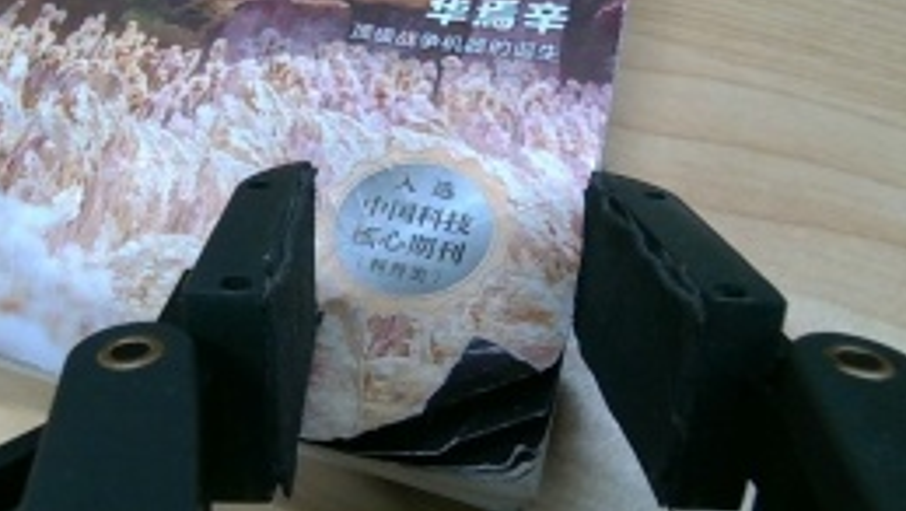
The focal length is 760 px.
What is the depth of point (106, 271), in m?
0.10
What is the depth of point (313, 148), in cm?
11.4
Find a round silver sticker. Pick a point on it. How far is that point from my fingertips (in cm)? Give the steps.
Where the fingertips would meet: at (447, 250), depth ≈ 11.2 cm
Round silver sticker: at (418, 229), depth ≈ 10.2 cm
Ahead = object depth − fingertip depth = 10.2 − 11.2 = -1.0 cm
Right of the fingertips ≈ -0.5 cm
Down from the fingertips ≈ -0.3 cm
Distance = √(ahead² + right² + down²) = √((-1.0)² + (-0.5)² + (-0.3)²) = 1.2 cm
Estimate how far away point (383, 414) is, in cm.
9.1
